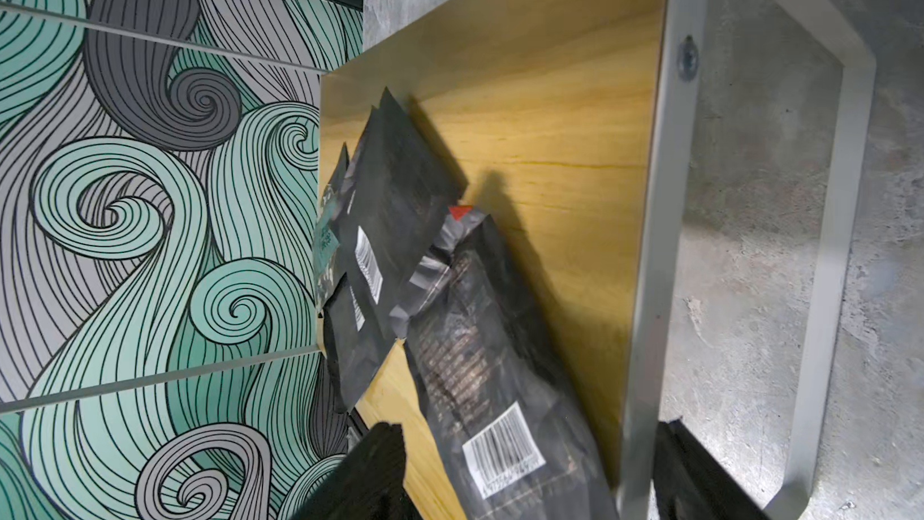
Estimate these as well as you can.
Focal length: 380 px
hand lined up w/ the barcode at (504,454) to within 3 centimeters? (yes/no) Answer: Yes.
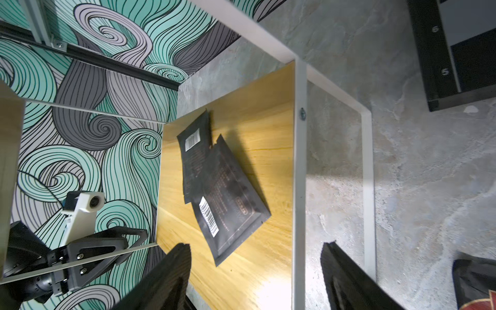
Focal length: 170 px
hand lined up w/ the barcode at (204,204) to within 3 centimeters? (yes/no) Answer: No.
